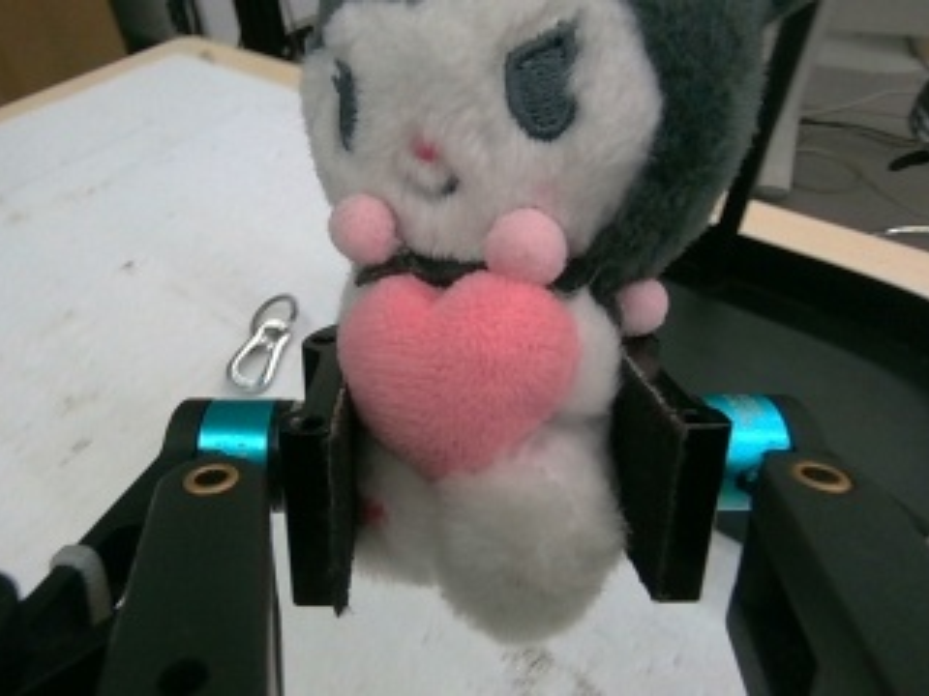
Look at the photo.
6 centimeters wide hole, the pink heart near (477, 291) pass or not Answer: yes
Looking at this photo, what's the depth of the pink heart near (477, 291) (centimetres)? Tell me briefly. Answer: About 7.8 centimeters from the camera.
